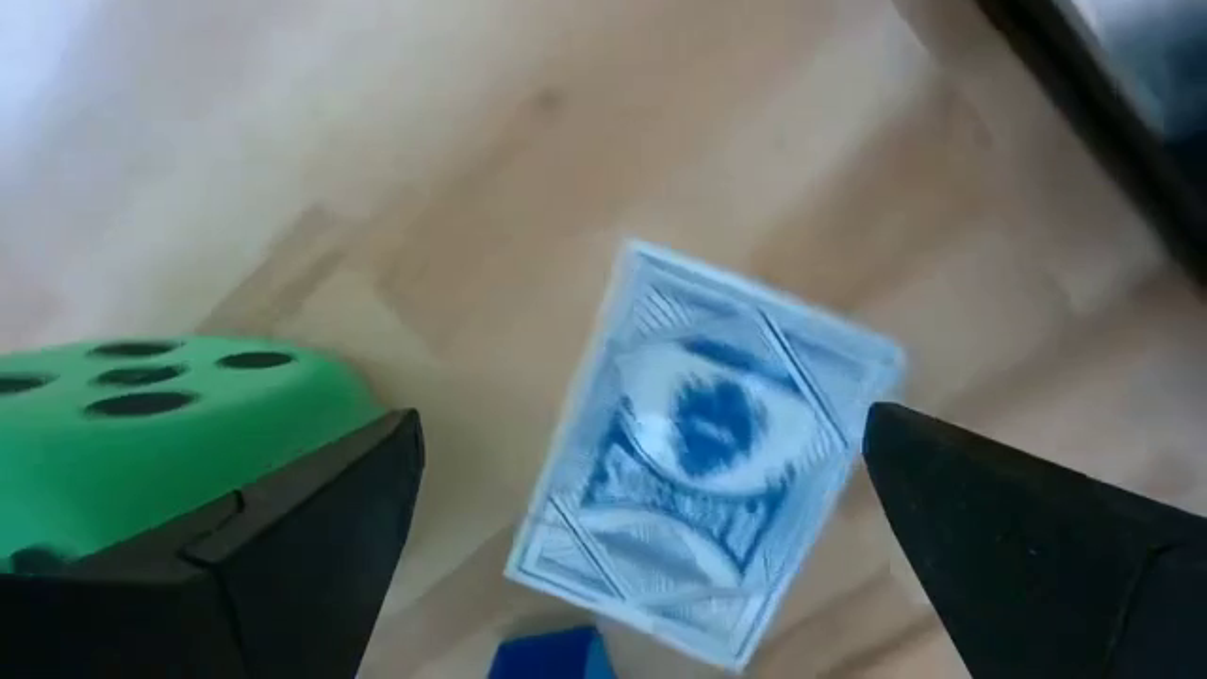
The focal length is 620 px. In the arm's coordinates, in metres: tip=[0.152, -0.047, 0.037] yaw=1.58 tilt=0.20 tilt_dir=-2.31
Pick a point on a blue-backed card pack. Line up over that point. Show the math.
Blue-backed card pack: at (702, 449)
Where the gripper would land: (668, 384)
Error right in the picture ≈ 0.008 m
Error up in the picture ≈ -0.015 m
Picture right, in the arm's axes = (cos(yaw), sin(yaw)) = (cos(1.58), sin(1.58)) = (-0.009, 1.000)
Picture up, in the arm's axes = (-sin(yaw), cos(yaw)) = (-1.000, -0.009)
Move = error right * picture right + error up * picture up = 0.008 * (-0.009, 1.000) + (-0.015) * (-1.000, -0.009) = (0.015, 0.008) m
Goal = tip + move = (0.152, -0.047) + (0.015, 0.008) = (0.167, -0.039) m
Distance to move = sqrt(0.015^2 + 0.008^2) = 0.017 m
Lined up to begin with (within 0.02 m)? 0.017 < 0.02, so yes
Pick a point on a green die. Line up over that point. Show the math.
Green die: at (161, 423)
Where the gripper would land: (668, 384)
Error right in the picture ≈ -0.086 m
Error up in the picture ≈ 0.004 m
Picture right, in the arm's axes = (cos(yaw), sin(yaw)) = (cos(1.58), sin(1.58)) = (-0.009, 1.000)
Picture up, in the arm's axes = (-sin(yaw), cos(yaw)) = (-1.000, -0.009)
Move = error right * picture right + error up * picture up = -0.086 * (-0.009, 1.000) + 0.004 * (-1.000, -0.009) = (-0.003, -0.086) m
Goal = tip + move = (0.152, -0.047) + (-0.003, -0.086) = (0.149, -0.133) m
Distance to move = sqrt((-0.003)^2 + (-0.086)^2) = 0.086 m
Lined up to begin with (within 0.02 m)? 0.086 >= 0.02, so no
